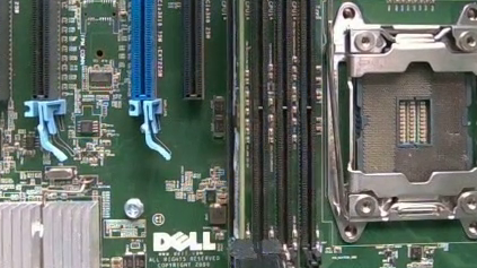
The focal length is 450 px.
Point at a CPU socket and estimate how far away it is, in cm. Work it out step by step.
Pixel: (415, 107)
Edges: (412, 25), (415, 219)
Size in the image = sqrt((415 - 412)^2 + (219 - 25)^2) = 194 px
Real size ≈ 8.4 cm
Distance from the camera = focal length * real size / size in the image = 450 * 8.4 / 194 = 19.5 cm
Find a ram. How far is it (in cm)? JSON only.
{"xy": [235, 79], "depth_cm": 19.0}
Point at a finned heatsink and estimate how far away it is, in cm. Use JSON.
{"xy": [41, 254], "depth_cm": 18.1}
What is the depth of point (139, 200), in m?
0.189
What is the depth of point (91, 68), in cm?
18.9
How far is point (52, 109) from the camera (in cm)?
18.0
